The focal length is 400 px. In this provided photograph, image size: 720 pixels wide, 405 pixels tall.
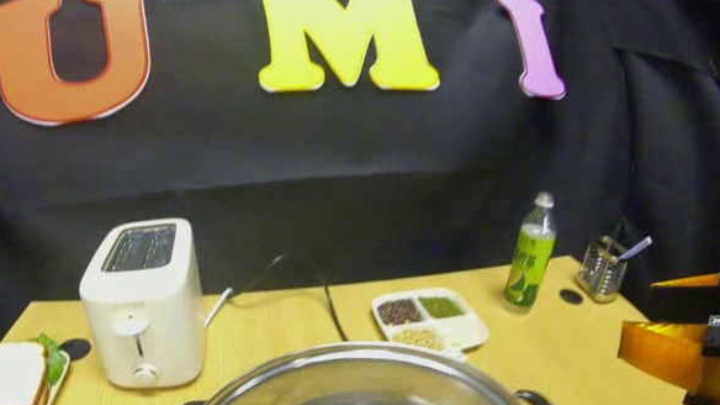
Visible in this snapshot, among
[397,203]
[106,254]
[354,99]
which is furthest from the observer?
[397,203]

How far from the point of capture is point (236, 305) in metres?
0.574

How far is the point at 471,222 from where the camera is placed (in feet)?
2.687

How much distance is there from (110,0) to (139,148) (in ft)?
0.987

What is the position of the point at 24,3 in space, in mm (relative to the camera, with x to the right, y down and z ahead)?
(-487, -425, 406)

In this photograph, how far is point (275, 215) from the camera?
2.153 feet

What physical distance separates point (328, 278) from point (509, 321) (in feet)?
1.136

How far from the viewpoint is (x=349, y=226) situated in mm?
714

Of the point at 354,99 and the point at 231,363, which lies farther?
the point at 354,99

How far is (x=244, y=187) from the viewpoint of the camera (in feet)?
2.050

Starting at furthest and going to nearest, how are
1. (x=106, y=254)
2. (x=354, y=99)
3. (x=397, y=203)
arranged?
(x=397, y=203) > (x=354, y=99) > (x=106, y=254)

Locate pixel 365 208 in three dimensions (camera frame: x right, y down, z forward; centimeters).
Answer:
(1.0, 1.1, 71.7)

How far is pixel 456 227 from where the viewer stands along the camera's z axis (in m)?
0.807

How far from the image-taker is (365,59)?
0.665m

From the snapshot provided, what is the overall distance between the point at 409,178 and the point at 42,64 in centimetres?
67.1

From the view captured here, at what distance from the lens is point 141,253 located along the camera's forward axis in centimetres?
40.1

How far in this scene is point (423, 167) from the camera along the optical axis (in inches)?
29.28

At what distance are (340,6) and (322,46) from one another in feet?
0.330

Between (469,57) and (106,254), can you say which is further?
(469,57)

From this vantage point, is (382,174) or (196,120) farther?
(382,174)

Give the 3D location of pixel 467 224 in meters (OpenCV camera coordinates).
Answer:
(0.232, 0.042, 0.817)

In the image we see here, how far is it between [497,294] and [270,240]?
0.422m

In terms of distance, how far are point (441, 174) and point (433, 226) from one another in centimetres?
11.4
